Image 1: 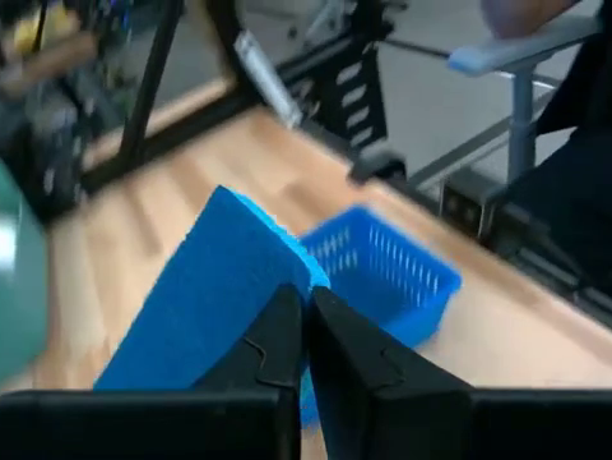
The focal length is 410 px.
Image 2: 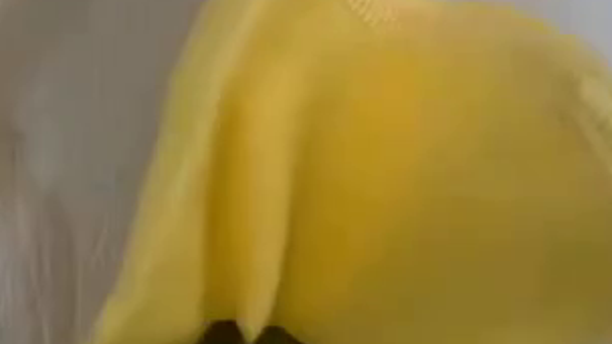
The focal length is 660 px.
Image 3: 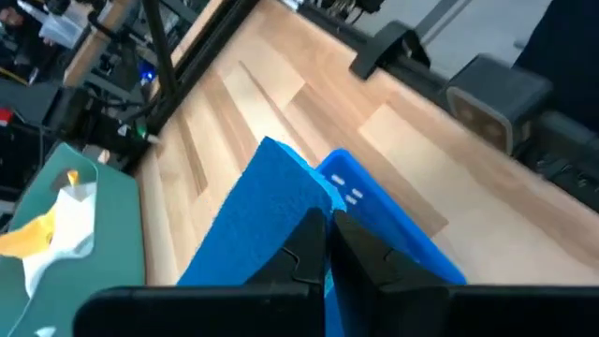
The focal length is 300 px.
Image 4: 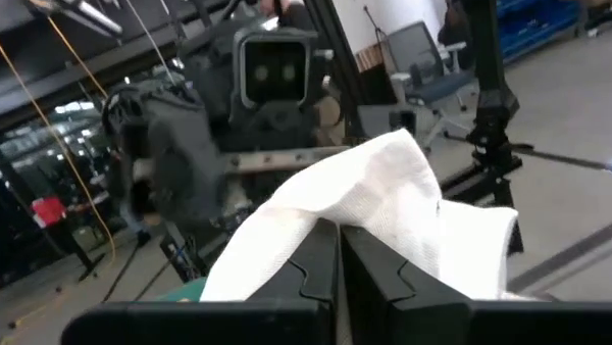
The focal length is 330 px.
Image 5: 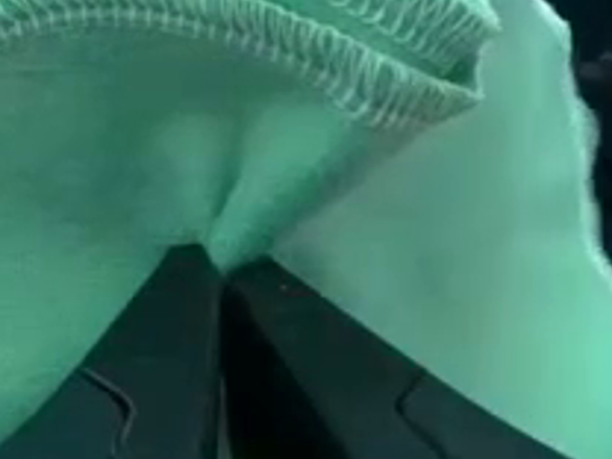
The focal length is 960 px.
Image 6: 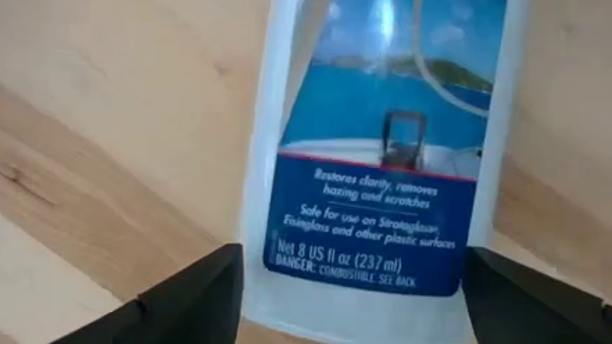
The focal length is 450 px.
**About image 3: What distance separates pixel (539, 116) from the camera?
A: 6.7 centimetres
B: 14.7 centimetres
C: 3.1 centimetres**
B

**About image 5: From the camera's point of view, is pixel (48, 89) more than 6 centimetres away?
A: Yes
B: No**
A

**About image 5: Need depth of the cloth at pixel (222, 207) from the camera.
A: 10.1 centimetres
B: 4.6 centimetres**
A

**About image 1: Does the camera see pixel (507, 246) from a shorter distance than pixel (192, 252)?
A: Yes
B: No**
B

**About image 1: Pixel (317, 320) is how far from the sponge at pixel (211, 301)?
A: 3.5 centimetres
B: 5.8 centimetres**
B

